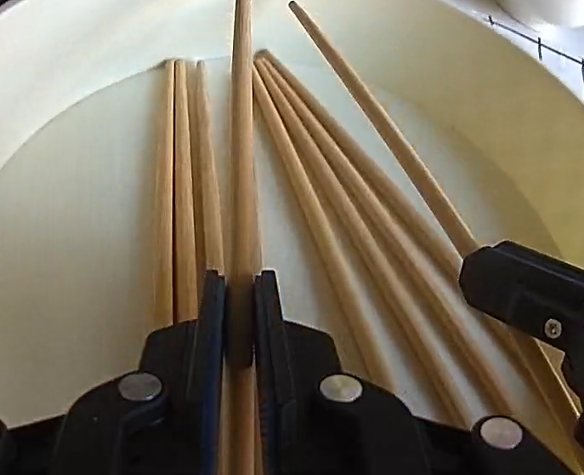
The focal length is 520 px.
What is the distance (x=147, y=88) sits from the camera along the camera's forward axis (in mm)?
212

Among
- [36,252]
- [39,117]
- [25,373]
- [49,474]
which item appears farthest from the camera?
[39,117]

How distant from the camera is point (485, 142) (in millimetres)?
251

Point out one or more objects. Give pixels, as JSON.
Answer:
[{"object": "chopstick", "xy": [242, 128]}]

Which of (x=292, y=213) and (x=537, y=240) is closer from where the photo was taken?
(x=292, y=213)

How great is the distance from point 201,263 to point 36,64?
0.311 feet

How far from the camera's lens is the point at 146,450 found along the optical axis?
0.07 meters

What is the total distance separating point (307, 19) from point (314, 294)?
0.408 ft

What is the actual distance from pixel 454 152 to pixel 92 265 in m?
0.18

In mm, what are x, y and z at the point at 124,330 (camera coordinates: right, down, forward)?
(-53, 31, 159)

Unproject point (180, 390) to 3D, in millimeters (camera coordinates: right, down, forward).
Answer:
(-18, 26, 84)

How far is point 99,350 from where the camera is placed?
0.504 feet

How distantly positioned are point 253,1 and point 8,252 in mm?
149

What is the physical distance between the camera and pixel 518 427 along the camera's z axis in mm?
74

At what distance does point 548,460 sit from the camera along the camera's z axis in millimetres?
67

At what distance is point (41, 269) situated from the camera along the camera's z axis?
0.525ft

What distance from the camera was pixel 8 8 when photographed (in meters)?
0.14

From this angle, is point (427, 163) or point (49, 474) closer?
point (49, 474)
